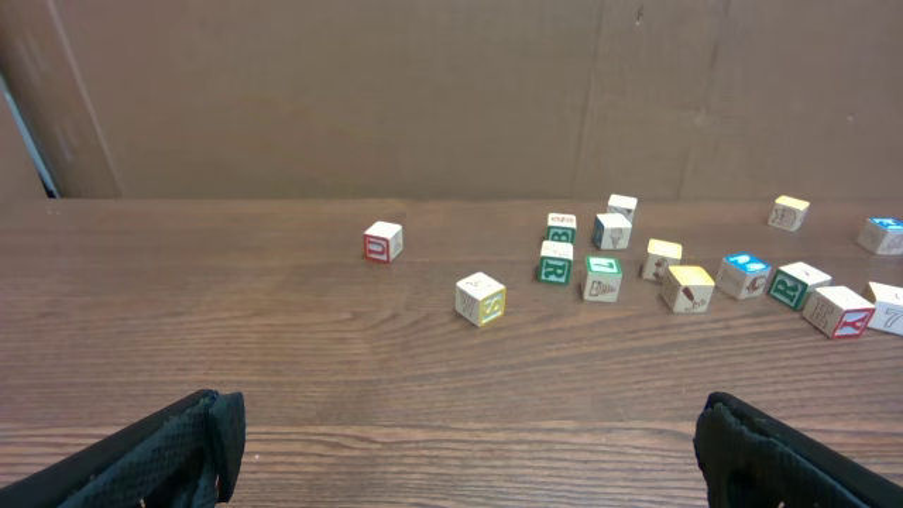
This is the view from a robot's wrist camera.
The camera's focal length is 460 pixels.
Query: Reading this photo right to left, which comes first, the green-faced cube at <797, 280> or the Y-printed cube at <481, 294>?
1. the Y-printed cube
2. the green-faced cube
Result: 2.
Query: If the image is given a quarter turn clockwise, would the green-faced cube at <797, 280> end up below or above the Y-printed cube at <481, 294>?
1. above
2. below
Result: 2.
